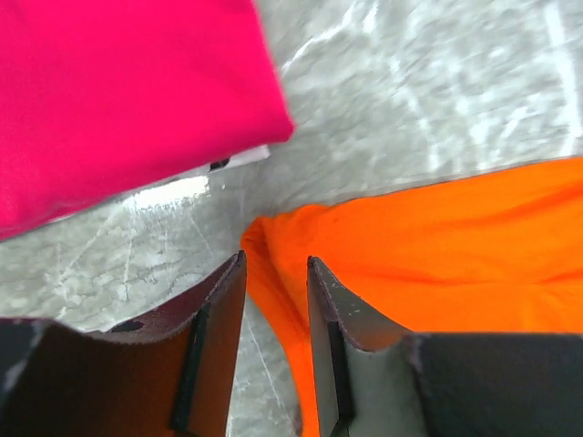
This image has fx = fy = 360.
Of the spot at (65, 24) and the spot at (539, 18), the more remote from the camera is the spot at (539, 18).
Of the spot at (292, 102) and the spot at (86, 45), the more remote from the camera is the spot at (292, 102).
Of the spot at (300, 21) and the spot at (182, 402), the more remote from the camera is the spot at (300, 21).
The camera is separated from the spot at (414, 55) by 24.5 cm.
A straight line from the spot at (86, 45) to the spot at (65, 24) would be 1.2 cm long.
